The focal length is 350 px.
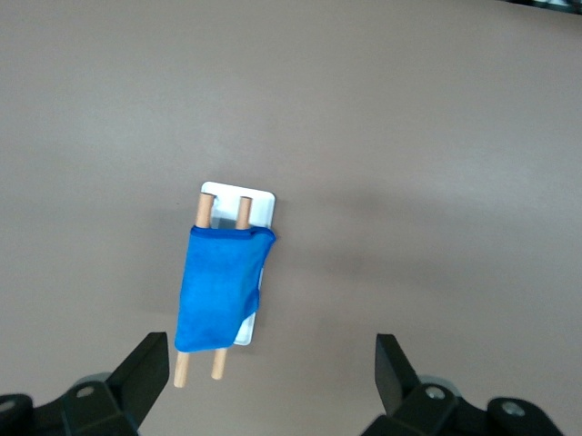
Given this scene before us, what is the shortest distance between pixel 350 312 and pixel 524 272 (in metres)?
0.275

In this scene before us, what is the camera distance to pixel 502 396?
56.6 centimetres

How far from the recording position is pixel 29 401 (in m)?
0.102

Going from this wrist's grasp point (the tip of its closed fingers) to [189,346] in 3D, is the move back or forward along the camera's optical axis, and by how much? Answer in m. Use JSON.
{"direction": "forward", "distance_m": 0.246}

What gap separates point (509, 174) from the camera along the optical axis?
519mm

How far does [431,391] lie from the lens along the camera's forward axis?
106mm

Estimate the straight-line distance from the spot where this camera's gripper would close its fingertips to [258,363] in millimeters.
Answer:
426

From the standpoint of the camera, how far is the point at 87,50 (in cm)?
49.1

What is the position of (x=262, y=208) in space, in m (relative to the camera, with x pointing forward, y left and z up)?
(0.514, 0.046, 0.020)

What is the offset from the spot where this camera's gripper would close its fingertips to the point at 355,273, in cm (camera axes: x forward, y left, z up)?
(37.3, -10.4, -1.7)

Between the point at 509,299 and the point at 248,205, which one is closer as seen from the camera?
the point at 248,205

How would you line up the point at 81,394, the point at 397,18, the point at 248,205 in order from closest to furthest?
the point at 81,394
the point at 248,205
the point at 397,18

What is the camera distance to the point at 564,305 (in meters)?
0.547

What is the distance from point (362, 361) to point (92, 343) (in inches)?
16.76

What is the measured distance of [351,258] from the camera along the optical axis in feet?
1.752

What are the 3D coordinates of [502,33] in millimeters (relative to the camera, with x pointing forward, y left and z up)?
(494, -295, 267)

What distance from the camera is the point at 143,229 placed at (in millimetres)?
526

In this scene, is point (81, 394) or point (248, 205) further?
point (248, 205)

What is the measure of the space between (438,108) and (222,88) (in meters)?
0.312

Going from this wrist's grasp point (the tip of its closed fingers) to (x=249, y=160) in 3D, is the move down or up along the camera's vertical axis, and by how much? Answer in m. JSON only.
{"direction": "up", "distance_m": 0.152}

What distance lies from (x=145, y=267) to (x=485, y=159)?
533mm

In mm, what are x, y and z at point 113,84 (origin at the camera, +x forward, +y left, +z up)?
(498, 257, 195)

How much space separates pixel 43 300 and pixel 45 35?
38.6 cm

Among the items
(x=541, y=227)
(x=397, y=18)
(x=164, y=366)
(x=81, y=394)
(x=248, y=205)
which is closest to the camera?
(x=81, y=394)

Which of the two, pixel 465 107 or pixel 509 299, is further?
pixel 509 299

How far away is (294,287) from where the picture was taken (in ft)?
1.770

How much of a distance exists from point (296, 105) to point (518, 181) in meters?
0.348
